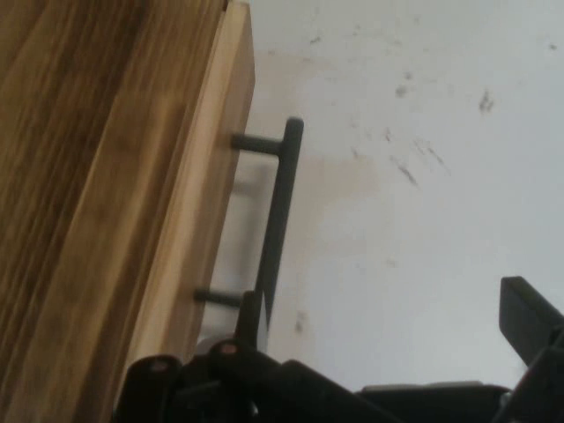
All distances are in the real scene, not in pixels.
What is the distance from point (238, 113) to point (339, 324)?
7.55 inches

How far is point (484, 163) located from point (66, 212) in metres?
0.359

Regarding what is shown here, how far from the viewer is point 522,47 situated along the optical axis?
543 millimetres

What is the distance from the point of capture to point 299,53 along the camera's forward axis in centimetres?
53.9

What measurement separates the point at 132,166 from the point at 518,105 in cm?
37.5

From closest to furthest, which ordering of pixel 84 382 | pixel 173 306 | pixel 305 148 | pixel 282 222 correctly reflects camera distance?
pixel 84 382
pixel 173 306
pixel 282 222
pixel 305 148

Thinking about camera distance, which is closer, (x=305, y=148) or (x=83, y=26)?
(x=83, y=26)

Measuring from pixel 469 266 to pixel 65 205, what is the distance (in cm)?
31.8

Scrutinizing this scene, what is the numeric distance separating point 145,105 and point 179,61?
4.1 centimetres

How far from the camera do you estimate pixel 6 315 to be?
0.295 meters

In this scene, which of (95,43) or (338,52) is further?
(338,52)

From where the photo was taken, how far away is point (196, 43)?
0.371 m

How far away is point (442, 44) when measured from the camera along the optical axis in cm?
54.5

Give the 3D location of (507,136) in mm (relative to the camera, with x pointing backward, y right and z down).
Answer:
(-501, 209, -70)

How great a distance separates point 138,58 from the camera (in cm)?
36.1

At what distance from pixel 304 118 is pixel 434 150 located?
0.410 ft

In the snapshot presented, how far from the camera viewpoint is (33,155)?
13.07 inches

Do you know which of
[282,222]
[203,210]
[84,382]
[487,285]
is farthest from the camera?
[487,285]

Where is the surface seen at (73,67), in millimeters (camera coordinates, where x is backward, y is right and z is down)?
(-357, -139, -96)

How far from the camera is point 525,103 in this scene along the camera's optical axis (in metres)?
0.515

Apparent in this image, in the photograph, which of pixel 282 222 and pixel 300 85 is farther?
pixel 300 85

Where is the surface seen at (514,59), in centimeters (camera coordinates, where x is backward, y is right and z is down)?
(-53.7, 23.1, -15.1)

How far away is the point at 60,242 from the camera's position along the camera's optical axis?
1.021 feet
